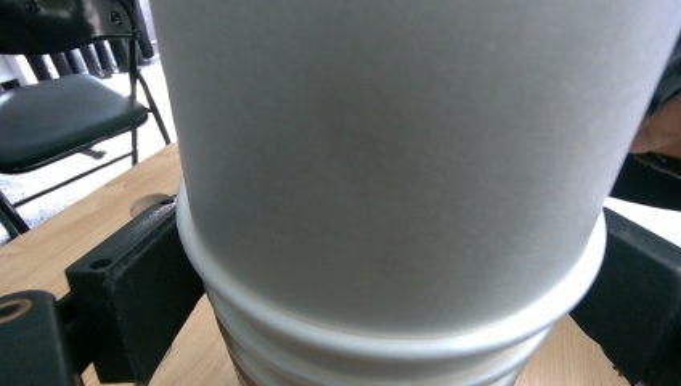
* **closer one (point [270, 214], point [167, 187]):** point [270, 214]
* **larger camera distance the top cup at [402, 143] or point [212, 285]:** point [212, 285]
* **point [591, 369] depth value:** 0.296 meters
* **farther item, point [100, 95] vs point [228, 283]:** point [100, 95]
